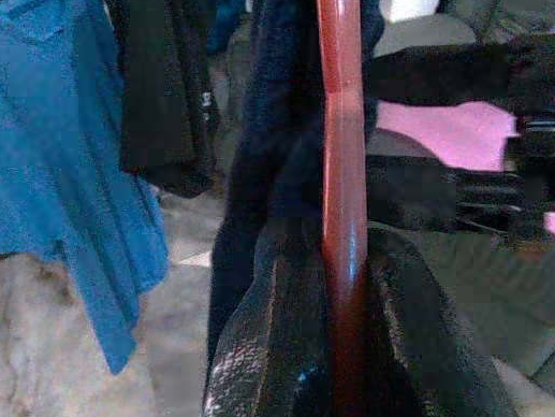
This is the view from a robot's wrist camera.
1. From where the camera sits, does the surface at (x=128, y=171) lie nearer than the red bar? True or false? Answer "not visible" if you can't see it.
false
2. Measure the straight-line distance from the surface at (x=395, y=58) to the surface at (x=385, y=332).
15.1 cm
